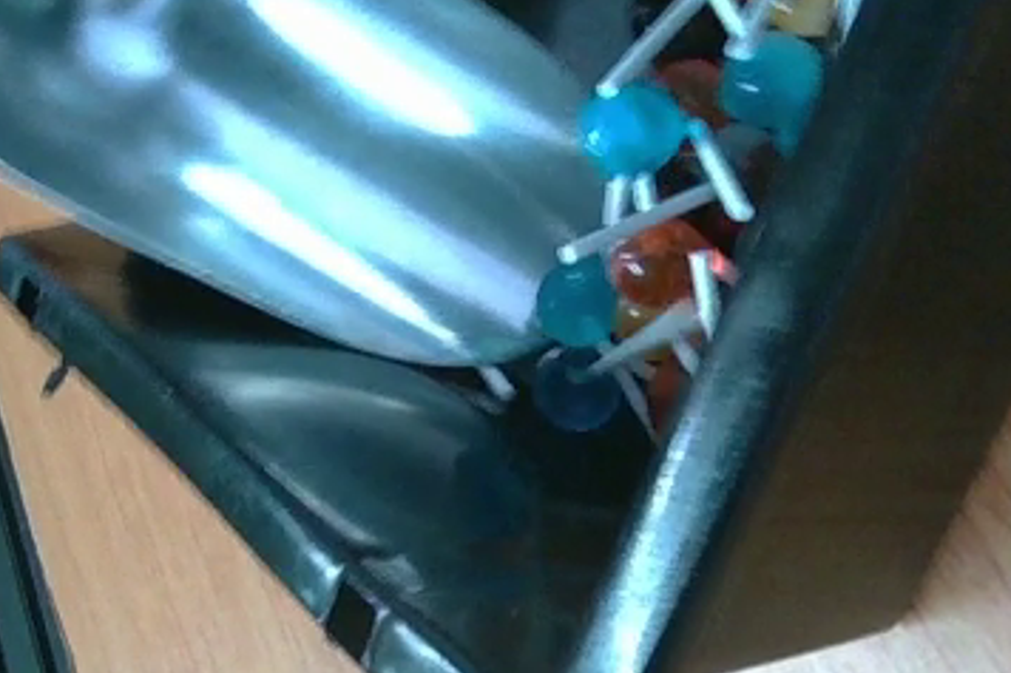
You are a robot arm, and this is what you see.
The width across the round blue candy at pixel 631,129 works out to 1.5 centimeters.
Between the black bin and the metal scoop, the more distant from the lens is the metal scoop.
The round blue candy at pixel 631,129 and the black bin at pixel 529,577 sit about 6.9 centimeters from each other.
